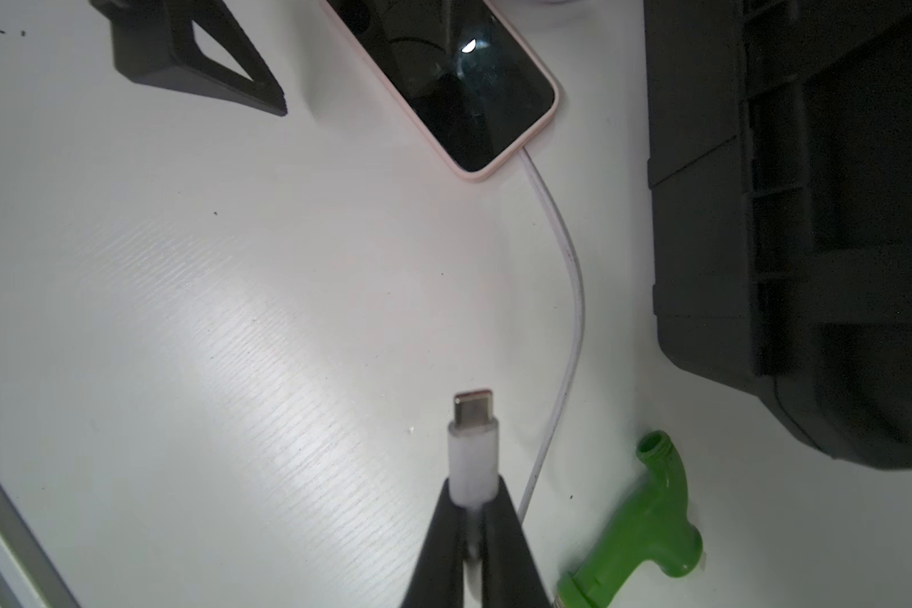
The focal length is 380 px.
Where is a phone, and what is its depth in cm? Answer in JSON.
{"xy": [472, 86], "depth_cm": 22.6}
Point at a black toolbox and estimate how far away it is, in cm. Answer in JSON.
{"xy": [833, 63], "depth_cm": 10.8}
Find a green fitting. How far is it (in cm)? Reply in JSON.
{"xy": [651, 532], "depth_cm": 19.5}
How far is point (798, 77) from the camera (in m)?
0.117
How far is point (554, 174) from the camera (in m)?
0.229
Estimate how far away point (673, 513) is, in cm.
19.7
